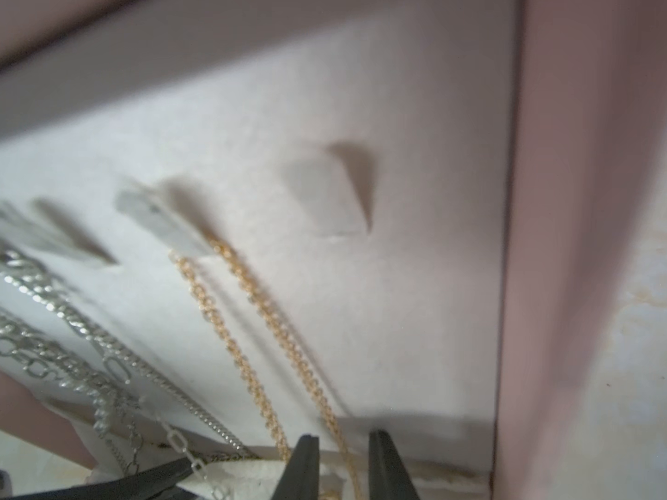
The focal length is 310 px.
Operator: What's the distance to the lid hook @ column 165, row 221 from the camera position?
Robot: 56 mm
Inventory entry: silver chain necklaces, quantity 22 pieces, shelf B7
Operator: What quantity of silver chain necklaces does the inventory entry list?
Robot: The entry lists 22 pieces.
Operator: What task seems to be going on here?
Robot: Handling necklaces in a jewelry box
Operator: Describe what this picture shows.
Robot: A close view of a pale panel with a pink border, where gold-coloured and silver-coloured chains hang from small tabs, with dark gripper tips at the bottom edge.
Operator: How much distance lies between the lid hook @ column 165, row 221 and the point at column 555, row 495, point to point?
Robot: 225 mm
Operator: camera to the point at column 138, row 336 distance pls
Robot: 88 mm
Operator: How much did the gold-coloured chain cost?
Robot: The photo can't show what the chain cost, so I can't tell.
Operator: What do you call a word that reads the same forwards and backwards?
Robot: A word that reads the same both ways is called a palindrome.
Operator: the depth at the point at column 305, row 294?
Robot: 62 mm
